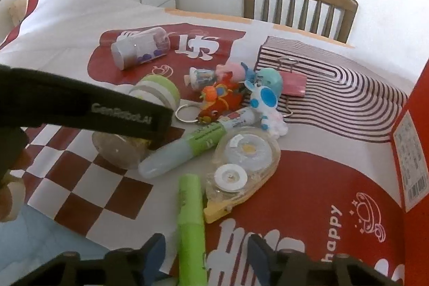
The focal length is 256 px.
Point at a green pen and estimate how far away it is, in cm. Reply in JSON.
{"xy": [192, 234], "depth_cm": 15.6}
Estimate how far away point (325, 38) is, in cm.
37.2
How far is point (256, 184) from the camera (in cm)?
18.3
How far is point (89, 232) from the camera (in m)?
0.17
